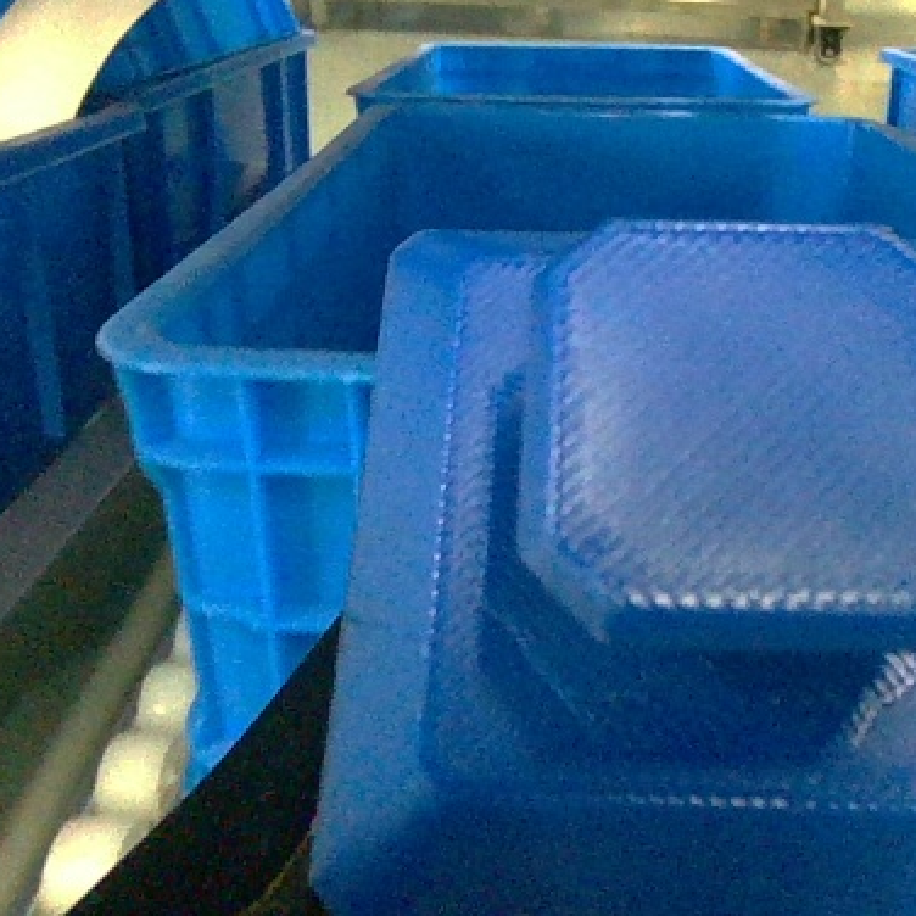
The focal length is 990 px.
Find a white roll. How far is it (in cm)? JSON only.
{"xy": [140, 780], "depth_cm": 32.5}
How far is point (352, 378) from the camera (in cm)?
22.8
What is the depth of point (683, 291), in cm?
6.5
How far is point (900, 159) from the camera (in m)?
0.558
